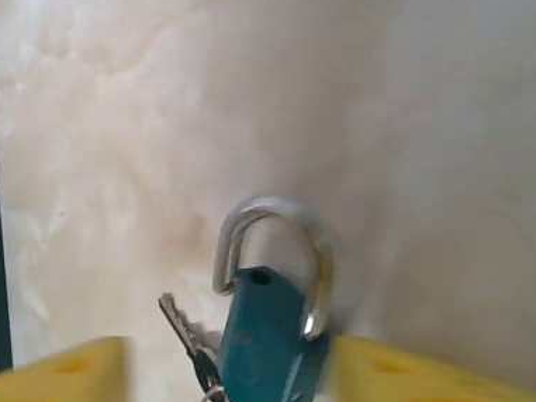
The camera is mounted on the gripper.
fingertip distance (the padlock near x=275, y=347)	14mm
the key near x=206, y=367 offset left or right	left 6mm
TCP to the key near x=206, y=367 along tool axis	27mm
